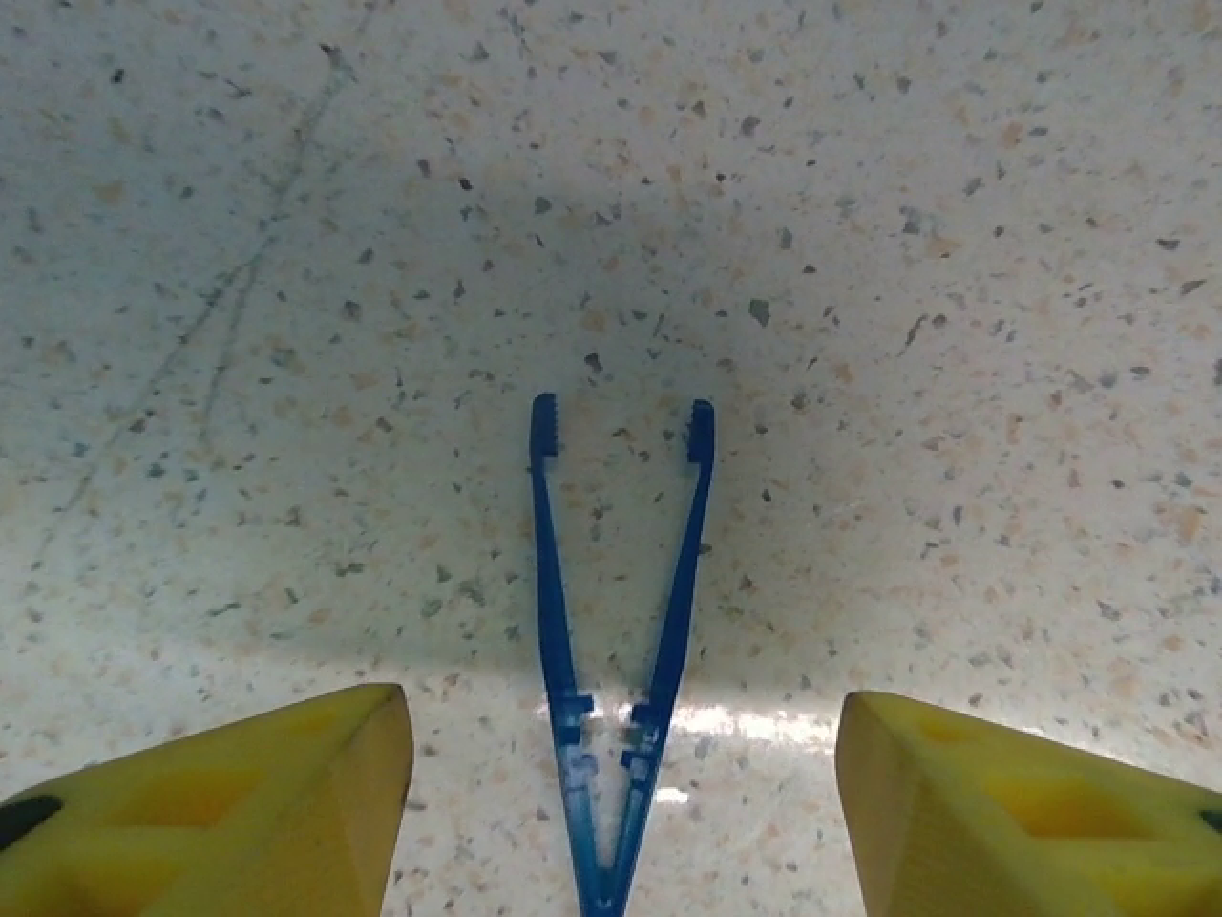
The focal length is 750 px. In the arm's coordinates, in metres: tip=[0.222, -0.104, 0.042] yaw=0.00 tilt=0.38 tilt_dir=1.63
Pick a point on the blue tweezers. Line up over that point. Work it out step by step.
Blue tweezers: pixel (604, 887)
Going straight down, the gripper lands at: (626, 642)
Offset right in the picture ≈ -0.003 m
Offset up in the picture ≈ -0.044 m
Picture right, in the arm's axes = (cos(yaw), sin(yaw)) = (cos(0.00), sin(0.00)) = (1.000, 0.000)
Picture up, in the arm's axes = (-sin(yaw), cos(yaw)) = (0.000, 1.000)
Move = offset right × picture right + offset up × picture up = -0.003 × (1.000, 0.000) + (-0.044) × (0.000, 1.000) = (-0.003, -0.044) m
Target = tip + move = (0.222, -0.104) + (-0.003, -0.044) = (0.219, -0.148) m
Length of the move = √((-0.003)² + (-0.044)²) = 0.044 m
Lined up to begin with (within 0.02 m)? 0.044 ≥ 0.02, so no
